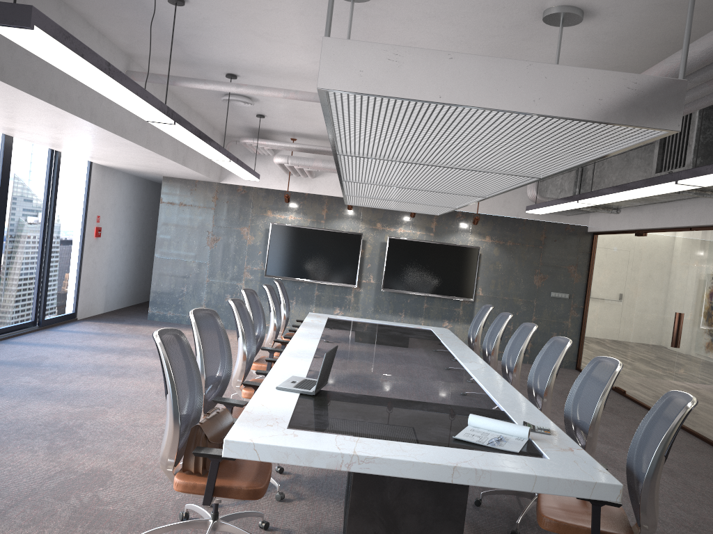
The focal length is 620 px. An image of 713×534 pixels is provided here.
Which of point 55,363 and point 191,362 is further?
point 55,363

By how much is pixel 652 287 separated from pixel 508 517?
5473 millimetres

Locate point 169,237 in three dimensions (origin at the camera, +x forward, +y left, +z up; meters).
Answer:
(10.82, 3.27, 0.52)

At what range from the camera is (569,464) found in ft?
10.2

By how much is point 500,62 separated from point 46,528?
329 centimetres

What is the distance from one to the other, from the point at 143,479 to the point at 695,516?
4.04 m

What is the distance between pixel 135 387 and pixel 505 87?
17.5ft

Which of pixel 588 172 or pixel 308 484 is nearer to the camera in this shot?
pixel 308 484

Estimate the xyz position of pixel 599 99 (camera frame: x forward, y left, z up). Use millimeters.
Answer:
(2307, -909, 626)

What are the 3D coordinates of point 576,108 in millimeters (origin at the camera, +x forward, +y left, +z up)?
(2308, -821, 592)

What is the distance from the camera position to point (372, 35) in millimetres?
4744

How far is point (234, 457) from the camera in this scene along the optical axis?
9.54ft

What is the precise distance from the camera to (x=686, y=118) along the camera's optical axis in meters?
5.44

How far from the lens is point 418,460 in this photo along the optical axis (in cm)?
292

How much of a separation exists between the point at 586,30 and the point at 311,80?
2949 mm

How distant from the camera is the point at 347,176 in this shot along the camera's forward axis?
17.7 feet

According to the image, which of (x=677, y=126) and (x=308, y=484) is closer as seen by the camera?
(x=677, y=126)

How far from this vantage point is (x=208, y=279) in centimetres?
1085

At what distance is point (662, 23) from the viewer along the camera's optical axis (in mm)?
3903

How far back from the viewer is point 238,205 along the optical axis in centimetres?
1080

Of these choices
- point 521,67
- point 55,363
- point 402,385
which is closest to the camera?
point 521,67

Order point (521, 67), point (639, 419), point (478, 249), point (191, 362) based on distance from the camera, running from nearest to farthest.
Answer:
point (521, 67)
point (191, 362)
point (639, 419)
point (478, 249)

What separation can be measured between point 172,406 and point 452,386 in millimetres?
2330
